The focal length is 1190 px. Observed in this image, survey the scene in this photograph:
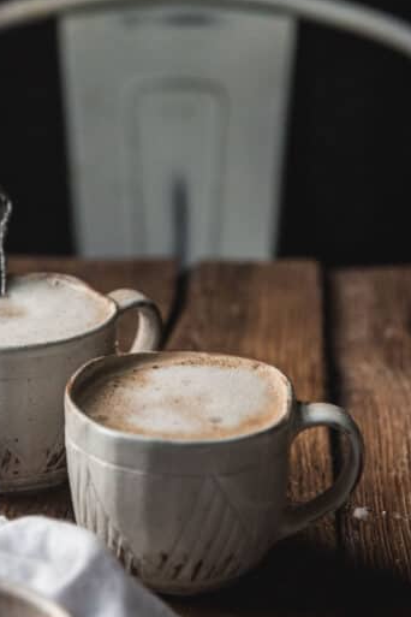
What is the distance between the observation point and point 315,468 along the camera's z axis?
69cm

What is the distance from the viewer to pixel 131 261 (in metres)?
1.08

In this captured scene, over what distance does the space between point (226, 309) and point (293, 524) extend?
41cm

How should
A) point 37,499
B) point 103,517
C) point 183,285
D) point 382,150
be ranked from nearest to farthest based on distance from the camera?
point 103,517, point 37,499, point 183,285, point 382,150

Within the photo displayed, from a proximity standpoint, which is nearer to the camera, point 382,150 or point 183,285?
point 183,285

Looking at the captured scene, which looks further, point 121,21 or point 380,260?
point 380,260

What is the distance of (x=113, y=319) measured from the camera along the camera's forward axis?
0.65 m

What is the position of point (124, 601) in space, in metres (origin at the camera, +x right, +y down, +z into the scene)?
(-0.03, 0.12, 0.48)

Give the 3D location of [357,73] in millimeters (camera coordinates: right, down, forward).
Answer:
(216, -333, 1690)

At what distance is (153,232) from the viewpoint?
5.05ft

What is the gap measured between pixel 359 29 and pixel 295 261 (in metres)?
0.42

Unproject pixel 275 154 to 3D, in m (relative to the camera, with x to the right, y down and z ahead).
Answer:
(0.09, -0.19, 1.50)

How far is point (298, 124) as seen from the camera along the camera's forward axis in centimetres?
172

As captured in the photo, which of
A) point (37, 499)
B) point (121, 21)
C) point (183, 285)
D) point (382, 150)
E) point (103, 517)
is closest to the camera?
point (103, 517)

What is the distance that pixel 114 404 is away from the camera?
56 centimetres

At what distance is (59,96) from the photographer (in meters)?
1.72

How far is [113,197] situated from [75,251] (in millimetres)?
310

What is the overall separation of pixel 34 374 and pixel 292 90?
1.16 metres

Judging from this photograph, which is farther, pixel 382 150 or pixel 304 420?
pixel 382 150

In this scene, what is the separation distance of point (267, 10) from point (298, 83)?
0.28 m

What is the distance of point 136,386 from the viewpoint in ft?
1.91

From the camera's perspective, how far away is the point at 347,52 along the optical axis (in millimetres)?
1679

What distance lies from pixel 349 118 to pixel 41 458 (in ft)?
3.82
